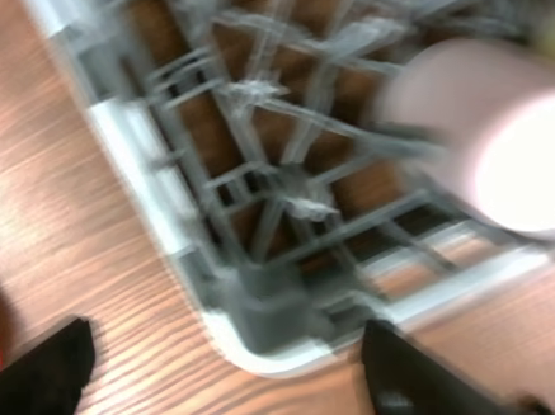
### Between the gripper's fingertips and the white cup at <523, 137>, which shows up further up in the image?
The white cup at <523, 137> is further up in the image.

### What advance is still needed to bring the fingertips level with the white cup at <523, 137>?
The white cup at <523, 137> is 6.4 cm ahead.

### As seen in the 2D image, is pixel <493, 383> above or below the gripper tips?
In the 2D image, pixel <493, 383> is below the gripper tips.

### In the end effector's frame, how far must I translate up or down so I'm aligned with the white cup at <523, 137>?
It's 2.8 cm up.

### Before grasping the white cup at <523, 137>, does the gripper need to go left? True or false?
false

